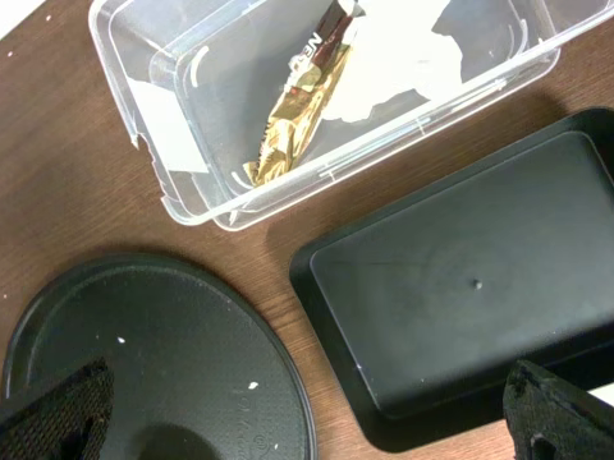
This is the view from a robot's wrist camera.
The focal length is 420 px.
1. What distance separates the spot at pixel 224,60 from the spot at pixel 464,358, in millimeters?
about 344 mm
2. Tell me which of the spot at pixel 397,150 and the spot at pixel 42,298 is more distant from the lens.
the spot at pixel 42,298
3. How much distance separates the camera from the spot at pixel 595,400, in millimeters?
about 72 mm
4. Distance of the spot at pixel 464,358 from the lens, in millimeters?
about 353 mm
